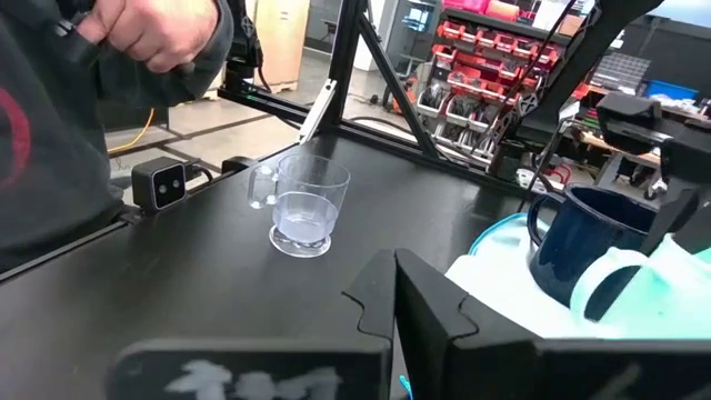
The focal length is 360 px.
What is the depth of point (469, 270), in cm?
34.7
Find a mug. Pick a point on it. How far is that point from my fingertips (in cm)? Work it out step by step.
Where the fingertips would meet: at (394, 261), depth ≈ 10.9 cm
Mug: at (601, 221), depth ≈ 27.6 cm
Ahead = object depth - fingertip depth = 27.6 - 10.9 = 16.7 cm
Right of the fingertips ≈ 17.7 cm
Down from the fingertips ≈ -0.2 cm
Distance = √(ahead² + right² + down²) = √(16.7² + 17.7² + (-0.2)²) = 24.3 cm
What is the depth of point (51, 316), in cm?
24.6
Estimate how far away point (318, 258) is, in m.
0.37
